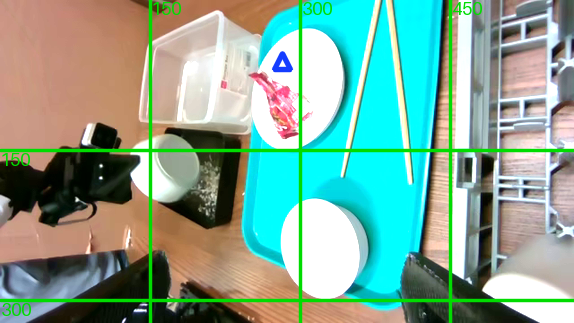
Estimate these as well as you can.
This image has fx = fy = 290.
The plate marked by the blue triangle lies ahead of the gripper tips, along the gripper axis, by 17 inches.
